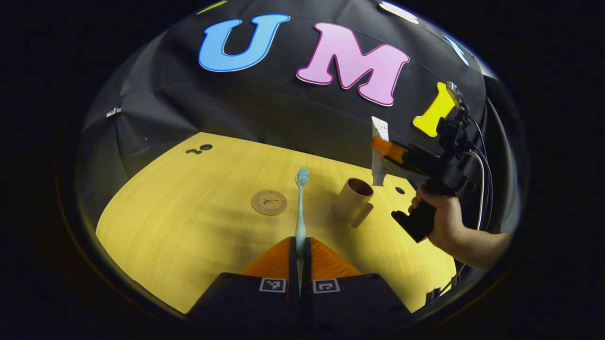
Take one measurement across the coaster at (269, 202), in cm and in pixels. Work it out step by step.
Actual size ≈ 9.1 cm
Edge pixels: (251, 201), (287, 204)
Size in pixels = √((287 − 251)² + (204 − 201)²) = 36 px
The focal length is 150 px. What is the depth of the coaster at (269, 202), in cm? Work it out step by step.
Depth = focal length × actual size / size in pixels = 150 × 9.1 / 36 = 37.9 cm
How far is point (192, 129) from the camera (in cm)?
52.9
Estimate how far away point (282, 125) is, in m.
0.546
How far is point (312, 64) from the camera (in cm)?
36.2
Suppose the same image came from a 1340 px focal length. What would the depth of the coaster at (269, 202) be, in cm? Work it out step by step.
Depth = focal length × actual size / size in pixels = 1340 × 9.1 / 36 = 338.7 cm
